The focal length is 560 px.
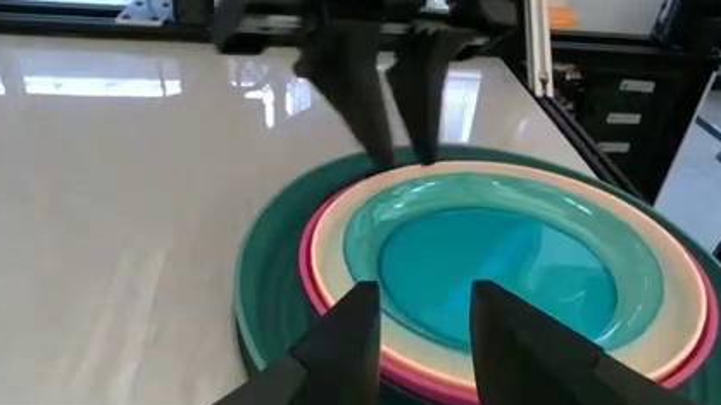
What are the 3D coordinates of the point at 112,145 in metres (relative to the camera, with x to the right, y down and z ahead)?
(-0.191, -0.044, 0.434)

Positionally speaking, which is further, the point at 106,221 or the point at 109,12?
the point at 109,12

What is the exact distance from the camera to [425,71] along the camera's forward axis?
0.326m

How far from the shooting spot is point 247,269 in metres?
0.276

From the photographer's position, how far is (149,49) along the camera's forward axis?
0.606m

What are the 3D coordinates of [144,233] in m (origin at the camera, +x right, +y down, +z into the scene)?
(-0.135, 0.019, 0.350)

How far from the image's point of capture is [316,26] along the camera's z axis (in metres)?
0.279

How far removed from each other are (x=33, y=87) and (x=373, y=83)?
36.6cm

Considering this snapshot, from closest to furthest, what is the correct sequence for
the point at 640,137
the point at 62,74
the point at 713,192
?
the point at 62,74, the point at 640,137, the point at 713,192

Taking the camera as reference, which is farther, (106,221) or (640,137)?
(640,137)

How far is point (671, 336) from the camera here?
23.1 cm

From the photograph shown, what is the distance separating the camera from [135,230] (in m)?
0.351

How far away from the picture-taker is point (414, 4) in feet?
0.964

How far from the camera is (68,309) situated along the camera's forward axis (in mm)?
292

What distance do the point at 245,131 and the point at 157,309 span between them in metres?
0.207

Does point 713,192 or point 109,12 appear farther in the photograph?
point 713,192

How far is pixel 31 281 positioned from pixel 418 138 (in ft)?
0.753

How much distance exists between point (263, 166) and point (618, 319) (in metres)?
0.272

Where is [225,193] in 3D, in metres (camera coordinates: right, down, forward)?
(-0.094, -0.006, 0.392)

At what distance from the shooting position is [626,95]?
712mm

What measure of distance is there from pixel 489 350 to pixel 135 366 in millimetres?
225

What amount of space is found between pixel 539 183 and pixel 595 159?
17.6cm

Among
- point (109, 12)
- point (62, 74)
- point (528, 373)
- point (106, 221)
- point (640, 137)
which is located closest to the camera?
point (528, 373)
